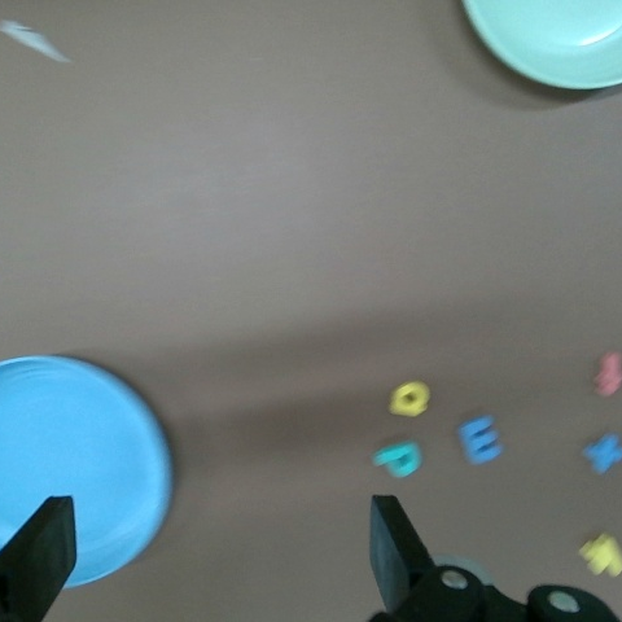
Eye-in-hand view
So in this shot, is the blue plate @ x=31, y=467 right or left of the pale green plate @ x=575, y=40?
Answer: left
In the displayed image, does the pale green plate @ x=575, y=40 lie down or up relative to the blue plate @ x=31, y=467?
Answer: up
